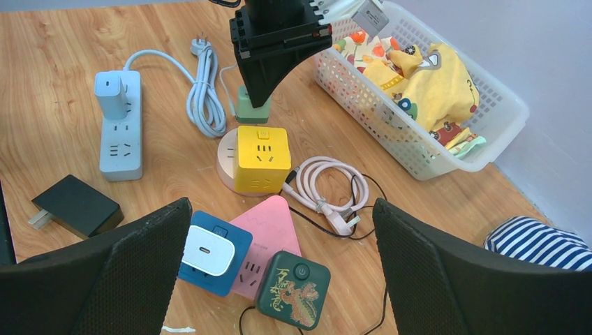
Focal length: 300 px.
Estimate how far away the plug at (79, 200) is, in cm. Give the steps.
True size ≈ 5.4 cm
Edge pixels: (72, 233), (83, 183)
Size in the image = √((83 - 72)² + (233 - 183)²) = 51 px
Distance = focal length · true size / size in the image = 300 · 5.4 / 51 = 31.8 cm
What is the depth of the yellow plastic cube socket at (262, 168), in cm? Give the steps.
True size ≈ 7.9 cm
Edge pixels: (262, 127), (262, 192)
Size in the image = 192 - 127 = 65 px
Distance = focal length · true size / size in the image = 300 · 7.9 / 65 = 36.5 cm
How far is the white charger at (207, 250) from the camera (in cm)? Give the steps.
True size ≈ 2.8 cm
Edge pixels: (199, 269), (215, 233)
Size in the image = √((215 - 199)² + (269 - 233)²) = 39 px
Distance = focal length · true size / size in the image = 300 · 2.8 / 39 = 21.5 cm
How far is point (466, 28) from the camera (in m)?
0.56
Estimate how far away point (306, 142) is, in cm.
48.3
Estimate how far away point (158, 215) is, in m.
0.12
